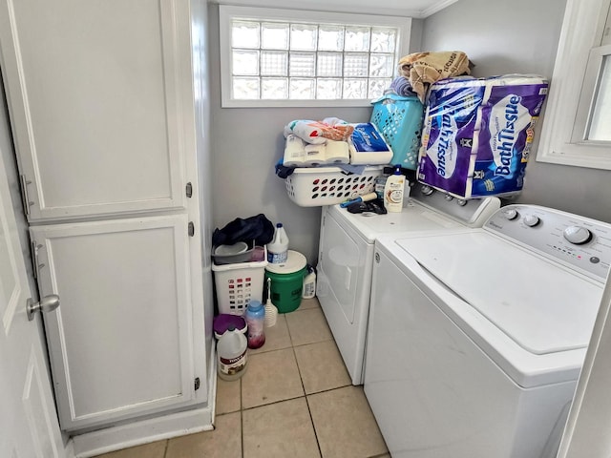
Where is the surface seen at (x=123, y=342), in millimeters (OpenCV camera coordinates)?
(-718, 446, 1342)

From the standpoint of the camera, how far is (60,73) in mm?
1033

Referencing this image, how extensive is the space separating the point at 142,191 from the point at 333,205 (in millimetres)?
1196

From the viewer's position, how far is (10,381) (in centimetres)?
61

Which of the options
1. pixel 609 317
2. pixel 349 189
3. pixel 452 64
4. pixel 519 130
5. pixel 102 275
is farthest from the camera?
pixel 349 189

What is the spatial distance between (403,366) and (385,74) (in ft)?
6.79

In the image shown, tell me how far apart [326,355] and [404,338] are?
874 millimetres

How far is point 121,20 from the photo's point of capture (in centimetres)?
104

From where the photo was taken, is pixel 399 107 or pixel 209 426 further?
pixel 399 107

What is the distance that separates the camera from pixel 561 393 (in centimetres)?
79

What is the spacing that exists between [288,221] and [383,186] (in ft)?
2.60

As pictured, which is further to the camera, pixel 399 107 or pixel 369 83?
pixel 369 83

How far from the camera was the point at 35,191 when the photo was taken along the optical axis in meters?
1.09

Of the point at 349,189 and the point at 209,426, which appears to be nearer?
the point at 209,426

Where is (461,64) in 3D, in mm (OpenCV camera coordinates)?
(835, -881, 1819)

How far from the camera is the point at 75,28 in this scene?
101 centimetres

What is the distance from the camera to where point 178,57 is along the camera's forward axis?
1120 mm

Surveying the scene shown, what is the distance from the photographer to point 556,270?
1185 mm

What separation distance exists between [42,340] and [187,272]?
0.56 meters

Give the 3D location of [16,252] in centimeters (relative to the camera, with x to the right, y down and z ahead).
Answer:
(-67, 5, 79)

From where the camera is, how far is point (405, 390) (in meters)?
1.28

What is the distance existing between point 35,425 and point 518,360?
109 centimetres

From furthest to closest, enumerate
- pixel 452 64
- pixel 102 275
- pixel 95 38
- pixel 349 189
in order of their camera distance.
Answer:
pixel 349 189 → pixel 452 64 → pixel 102 275 → pixel 95 38
